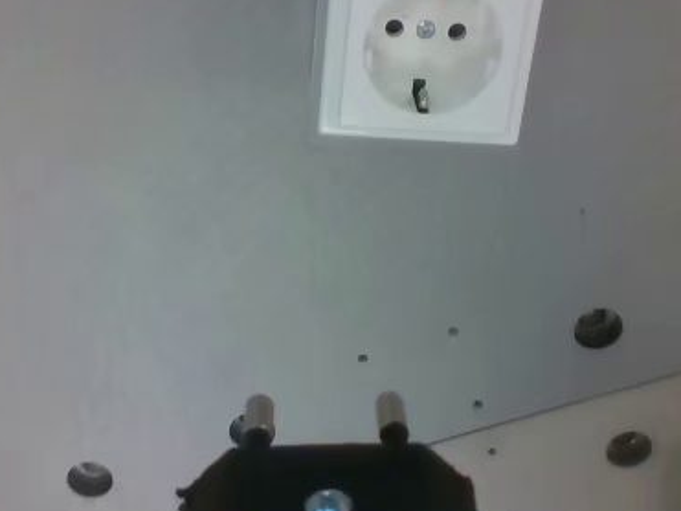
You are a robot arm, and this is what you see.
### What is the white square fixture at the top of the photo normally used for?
Supplying electrical power

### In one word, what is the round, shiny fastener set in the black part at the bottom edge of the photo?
Screw

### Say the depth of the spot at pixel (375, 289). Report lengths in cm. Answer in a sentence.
I'd estimate 41.3 cm.

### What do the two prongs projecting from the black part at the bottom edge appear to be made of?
Metal

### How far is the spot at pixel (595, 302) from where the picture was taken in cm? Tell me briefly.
Roughly 42.0 cm from the viewpoint.

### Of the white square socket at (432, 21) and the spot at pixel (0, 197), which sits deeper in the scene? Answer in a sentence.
My answer is the spot at pixel (0, 197).

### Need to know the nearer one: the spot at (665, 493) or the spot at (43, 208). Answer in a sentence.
It's the spot at (43, 208).

